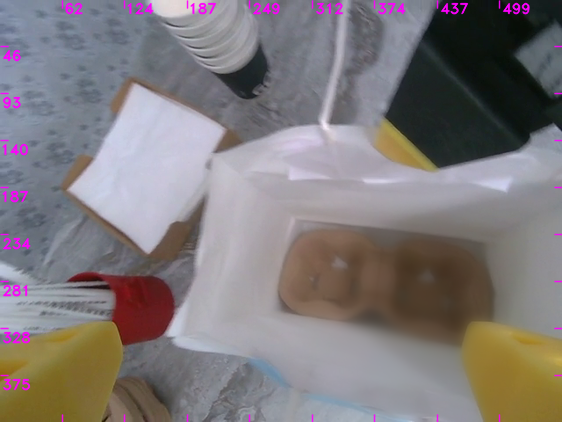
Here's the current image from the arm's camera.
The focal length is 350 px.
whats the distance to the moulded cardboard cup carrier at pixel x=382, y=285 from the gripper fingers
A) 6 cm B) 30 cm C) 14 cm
B) 30 cm
